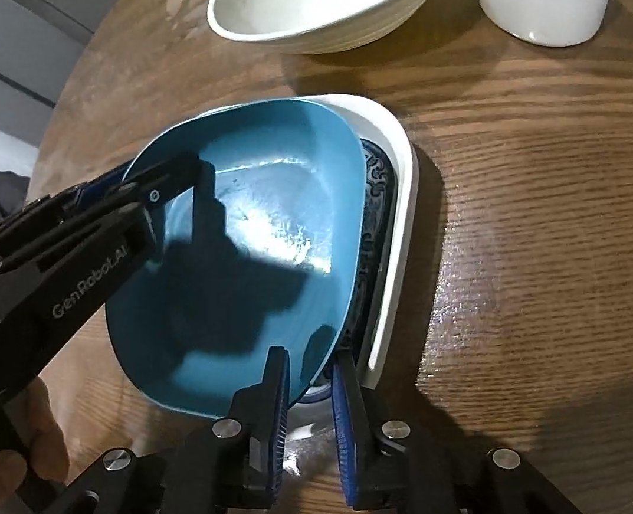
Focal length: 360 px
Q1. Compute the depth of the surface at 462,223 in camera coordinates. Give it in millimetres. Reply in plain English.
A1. Roughly 138 mm.

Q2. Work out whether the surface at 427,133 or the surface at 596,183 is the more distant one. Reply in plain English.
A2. The surface at 427,133 is the farther one.

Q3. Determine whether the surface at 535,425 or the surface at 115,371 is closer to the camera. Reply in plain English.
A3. Pretty sure it's the surface at 535,425.

